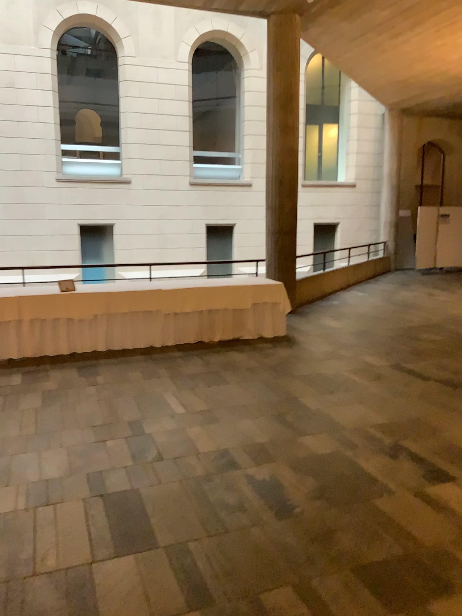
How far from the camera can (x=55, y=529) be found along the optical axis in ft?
8.62

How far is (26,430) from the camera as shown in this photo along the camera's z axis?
3.85m

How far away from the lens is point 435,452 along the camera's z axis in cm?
352

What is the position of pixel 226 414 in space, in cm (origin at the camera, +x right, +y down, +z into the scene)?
(-3, 93, 423)

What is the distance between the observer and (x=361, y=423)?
4031mm

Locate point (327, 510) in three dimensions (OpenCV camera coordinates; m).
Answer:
(0.53, 1.14, 2.80)

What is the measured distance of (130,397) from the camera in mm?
4629

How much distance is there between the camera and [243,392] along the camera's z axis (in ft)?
15.7

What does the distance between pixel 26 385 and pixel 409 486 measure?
3.57 metres

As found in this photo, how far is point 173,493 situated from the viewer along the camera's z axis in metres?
2.98

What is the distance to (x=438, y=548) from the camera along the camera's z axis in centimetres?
248

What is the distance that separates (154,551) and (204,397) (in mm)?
2227

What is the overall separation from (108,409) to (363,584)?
2.65 m

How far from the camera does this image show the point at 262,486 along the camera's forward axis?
3.06 m

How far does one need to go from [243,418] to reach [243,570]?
183 centimetres

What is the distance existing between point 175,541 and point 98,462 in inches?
40.8

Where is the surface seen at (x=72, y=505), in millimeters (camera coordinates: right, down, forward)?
(-876, 1132, 2850)
